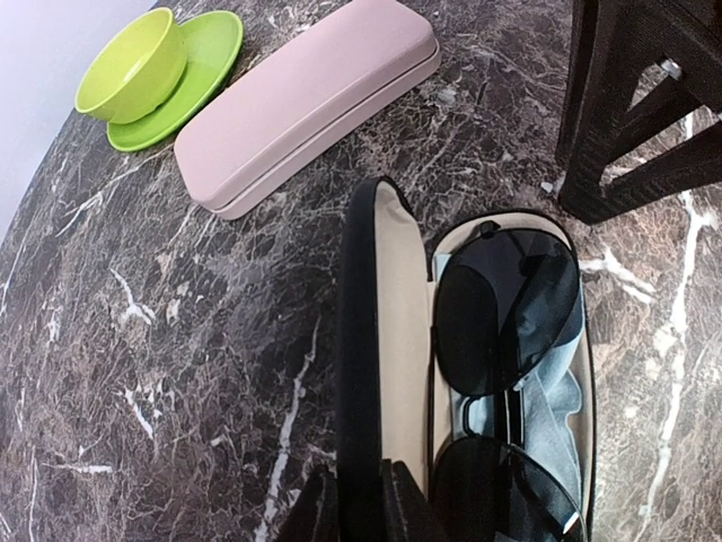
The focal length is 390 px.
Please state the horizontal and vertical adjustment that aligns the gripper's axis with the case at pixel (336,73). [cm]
left: 1.1, then up: 10.7

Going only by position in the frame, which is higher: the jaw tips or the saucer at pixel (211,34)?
The saucer at pixel (211,34)

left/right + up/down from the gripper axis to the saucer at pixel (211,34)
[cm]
left: 12.5, then up: 16.3

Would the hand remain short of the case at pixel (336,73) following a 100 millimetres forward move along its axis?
Yep

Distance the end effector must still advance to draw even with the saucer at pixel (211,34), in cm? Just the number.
27.4

